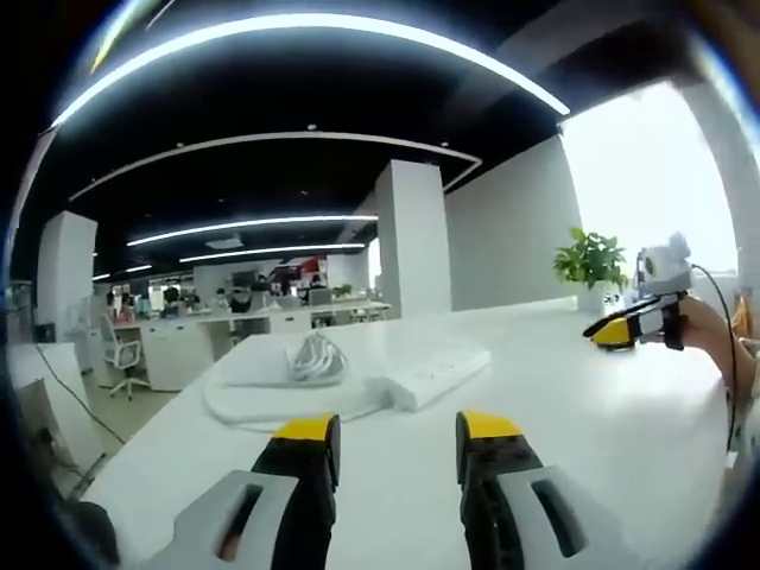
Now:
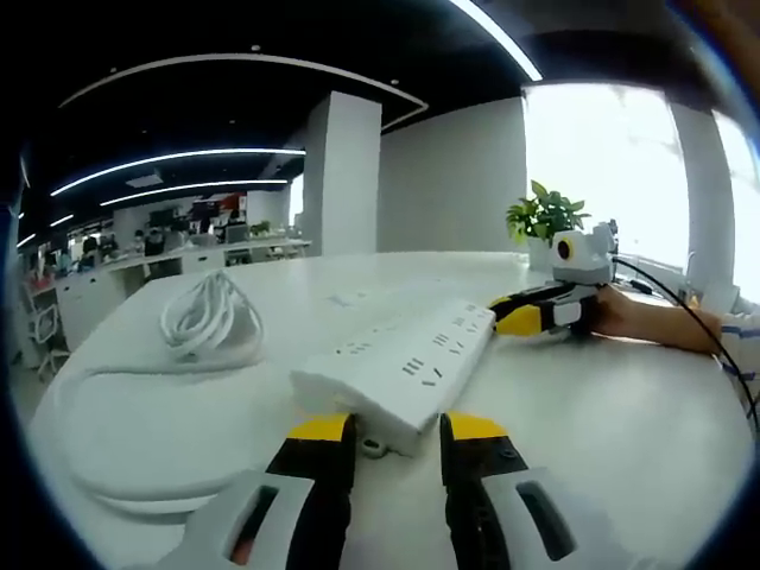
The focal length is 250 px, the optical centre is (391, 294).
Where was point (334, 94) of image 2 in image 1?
[393, 162]
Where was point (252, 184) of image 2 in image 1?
[330, 249]
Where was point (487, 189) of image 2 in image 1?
[544, 235]
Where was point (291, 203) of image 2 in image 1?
[370, 266]
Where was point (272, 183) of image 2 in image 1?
[349, 247]
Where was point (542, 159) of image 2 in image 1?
[587, 194]
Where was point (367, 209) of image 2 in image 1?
[439, 268]
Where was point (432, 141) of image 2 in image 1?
[490, 196]
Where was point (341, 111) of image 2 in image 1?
[403, 177]
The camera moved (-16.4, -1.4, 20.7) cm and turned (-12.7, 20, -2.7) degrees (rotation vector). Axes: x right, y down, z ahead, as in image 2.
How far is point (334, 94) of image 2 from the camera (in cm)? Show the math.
Match in image 1: (393, 162)
Lens distortion: too large to triangulate
Depth ≈ 223.4 cm
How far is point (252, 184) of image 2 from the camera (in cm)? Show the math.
Match in image 1: (330, 249)
Lens distortion: too large to triangulate
Depth ≈ 428.8 cm
